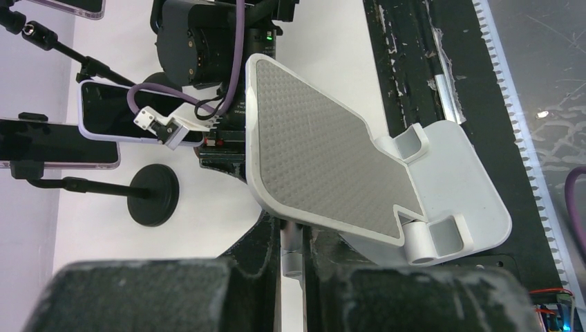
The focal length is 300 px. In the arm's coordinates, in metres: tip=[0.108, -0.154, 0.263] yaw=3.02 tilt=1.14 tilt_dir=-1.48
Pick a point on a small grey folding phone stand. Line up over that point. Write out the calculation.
Small grey folding phone stand: pixel (399, 191)
Spot straight below the gripper: (379, 220)
Gap right in the image ≈ 0.051 m
Gap up in the image ≈ 0.003 m
Image right, in the arm's axes = (cos(yaw), sin(yaw)) = (cos(3.02), sin(3.02)) = (-0.993, 0.121)
Image up, in the arm's axes = (-sin(yaw), cos(yaw)) = (-0.121, -0.993)
Move = gap right × image right + gap up × image up = 0.051 × (-0.993, 0.121) + 0.003 × (-0.121, -0.993) = (-0.051, 0.003) m
Target = tip + move = (0.108, -0.154) + (-0.051, 0.003) = (0.057, -0.151) m
Distance to move = √((-0.051)² + 0.003²) = 0.051 m
Lined up before the move (within 0.02 m)? 0.051 ≥ 0.02, so no
